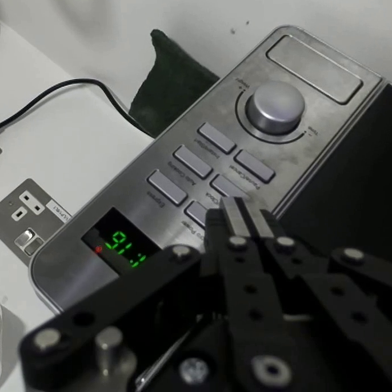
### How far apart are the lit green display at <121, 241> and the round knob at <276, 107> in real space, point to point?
11.6 cm

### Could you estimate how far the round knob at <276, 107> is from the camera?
22.5 cm

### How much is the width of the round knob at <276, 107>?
3.1 cm

